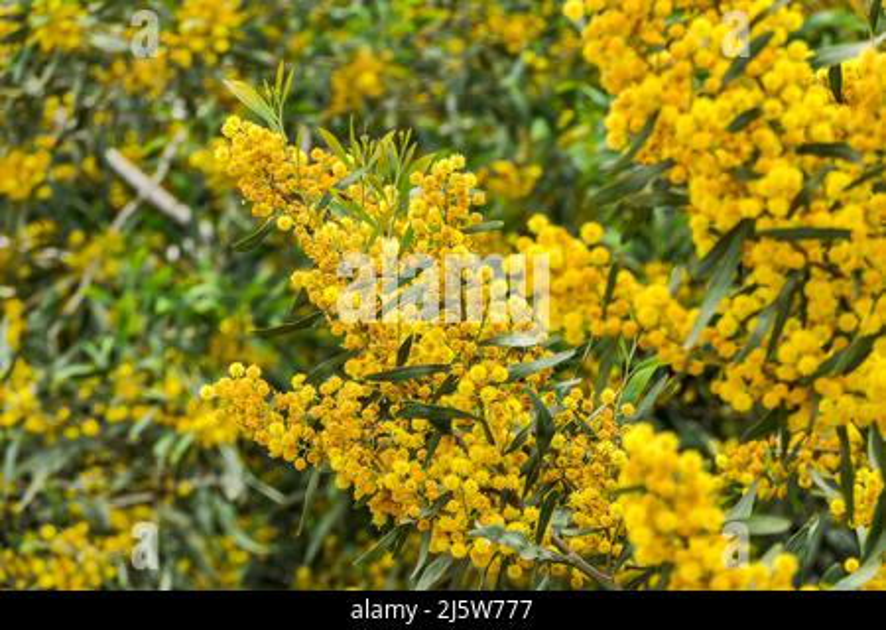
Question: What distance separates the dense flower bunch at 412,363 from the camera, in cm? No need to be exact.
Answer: 116 cm

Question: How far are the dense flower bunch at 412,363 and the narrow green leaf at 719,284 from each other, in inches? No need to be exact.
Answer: 9 in

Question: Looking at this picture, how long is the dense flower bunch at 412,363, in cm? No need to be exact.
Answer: 31 cm

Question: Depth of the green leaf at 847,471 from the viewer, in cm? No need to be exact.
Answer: 107 cm

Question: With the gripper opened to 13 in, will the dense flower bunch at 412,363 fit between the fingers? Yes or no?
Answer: yes

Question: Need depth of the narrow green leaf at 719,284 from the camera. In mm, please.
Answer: 1018 mm

